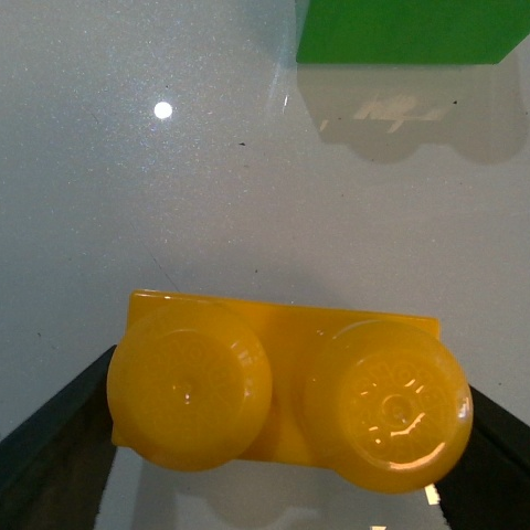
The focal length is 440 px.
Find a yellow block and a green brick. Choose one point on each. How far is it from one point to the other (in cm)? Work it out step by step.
Yellow block: at (357, 394), depth ≈ 6.5 cm
Green brick: at (345, 32), depth ≈ 12.0 cm
Difference in the image plane ≈ 8.5 cm
Depth difference = 12.0 - 6.5 = 5.5 cm
Straight-line distance = √(difference in the image plane² + depth difference²) = √(8.5² + 5.5²) = 10.1 cm
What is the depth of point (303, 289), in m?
0.129
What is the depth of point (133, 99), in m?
0.140
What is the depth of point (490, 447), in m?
0.076
